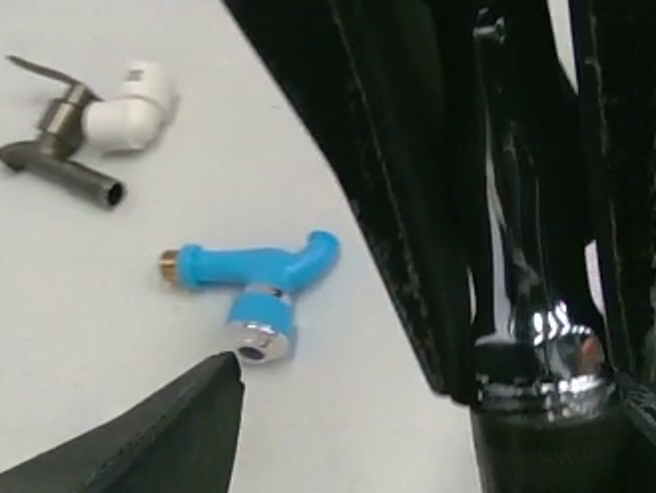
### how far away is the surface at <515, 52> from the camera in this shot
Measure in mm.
About 93 mm

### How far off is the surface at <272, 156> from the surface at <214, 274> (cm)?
About 10.1 cm

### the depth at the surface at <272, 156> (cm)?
About 53.9 cm

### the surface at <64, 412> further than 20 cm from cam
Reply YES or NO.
YES

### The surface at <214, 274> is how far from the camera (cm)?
About 48.3 cm

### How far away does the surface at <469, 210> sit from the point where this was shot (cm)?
About 10.2 cm

